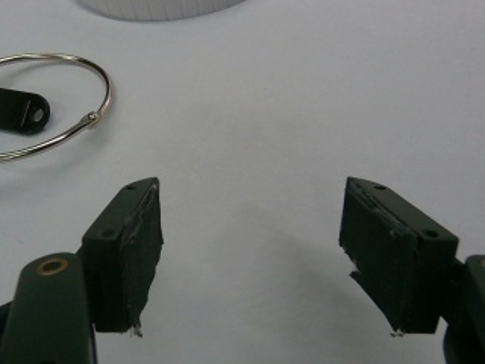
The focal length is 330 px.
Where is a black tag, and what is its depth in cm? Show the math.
Position in the image: (11, 109)
Edge pixels: (6, 129), (13, 92)
Span in pixels = sqrt((13 - 6)^2 + (129 - 92)^2) = 38 px
Actual span: about 2.0 cm
Distance from the camera = focal length * actual span / span in pixels = 330 * 2.0 / 38 = 17.4 cm
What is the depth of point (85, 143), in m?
0.160
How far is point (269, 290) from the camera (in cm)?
11.9
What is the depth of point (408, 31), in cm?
18.8
